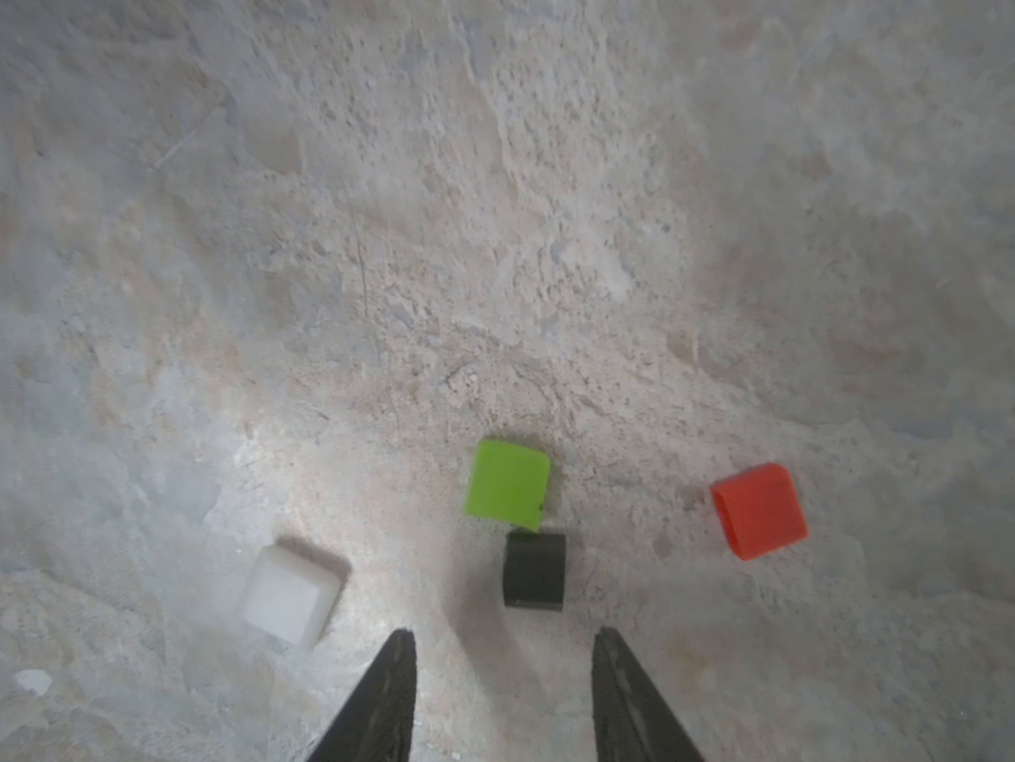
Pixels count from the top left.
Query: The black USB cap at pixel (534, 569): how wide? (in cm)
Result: about 1.5cm
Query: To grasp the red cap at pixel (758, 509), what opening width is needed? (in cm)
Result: about 1.8cm
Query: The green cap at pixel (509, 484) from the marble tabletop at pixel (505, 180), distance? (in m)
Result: about 0.069m
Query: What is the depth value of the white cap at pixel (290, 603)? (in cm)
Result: about 11.3cm
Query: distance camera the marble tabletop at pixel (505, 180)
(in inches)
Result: about 4.4in
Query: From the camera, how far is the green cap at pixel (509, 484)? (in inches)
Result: about 4.1in
